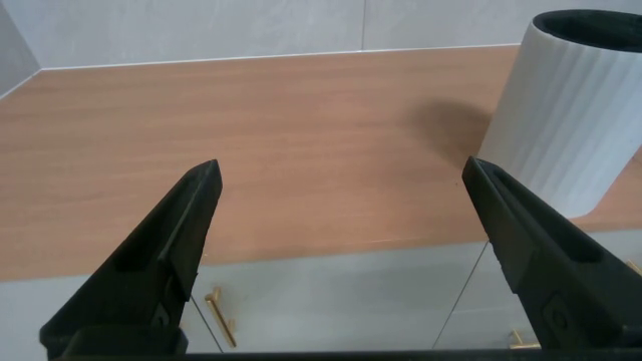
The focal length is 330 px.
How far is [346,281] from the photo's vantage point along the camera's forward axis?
424mm

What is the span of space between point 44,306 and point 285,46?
66.0 centimetres

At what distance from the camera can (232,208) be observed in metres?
0.410

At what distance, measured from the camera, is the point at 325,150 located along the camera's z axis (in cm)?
50.0

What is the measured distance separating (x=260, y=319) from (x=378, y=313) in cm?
18.5

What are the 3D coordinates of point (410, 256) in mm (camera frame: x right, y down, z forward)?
(109, 89, 401)

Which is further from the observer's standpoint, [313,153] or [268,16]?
[268,16]

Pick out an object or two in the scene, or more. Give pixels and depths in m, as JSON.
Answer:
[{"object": "counter", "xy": [251, 120], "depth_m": 0.565}, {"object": "holder", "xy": [572, 110], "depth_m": 0.321}, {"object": "cabinet fronts", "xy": [331, 301], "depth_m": 0.464}]

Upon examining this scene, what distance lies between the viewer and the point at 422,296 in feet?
1.624

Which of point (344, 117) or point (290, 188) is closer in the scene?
point (290, 188)

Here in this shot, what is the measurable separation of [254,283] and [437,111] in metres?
0.430

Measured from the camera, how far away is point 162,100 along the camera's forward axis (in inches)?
24.55

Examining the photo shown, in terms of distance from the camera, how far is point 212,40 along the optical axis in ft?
2.446

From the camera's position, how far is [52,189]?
44.3 cm

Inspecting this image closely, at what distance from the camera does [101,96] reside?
25.23 inches

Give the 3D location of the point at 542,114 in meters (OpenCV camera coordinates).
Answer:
(0.233, -0.073, 0.344)

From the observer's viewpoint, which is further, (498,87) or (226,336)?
(498,87)

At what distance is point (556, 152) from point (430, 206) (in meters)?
0.145
